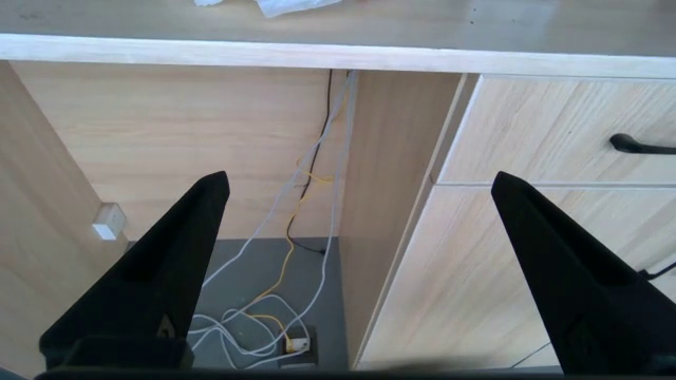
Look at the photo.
**Which is farther from the spot the photo was taken from, point (589,177) or point (246,321)?**
Point (246,321)

**Find the distance between point (464,224) and the camera. No need to be exact.**
17 inches

**Which one is more distant from the lens: point (513,73) or point (19,268)?**
Point (19,268)

**What depth would a depth sensor at the camera report for point (467,37)? No need to be exact.**
11 inches

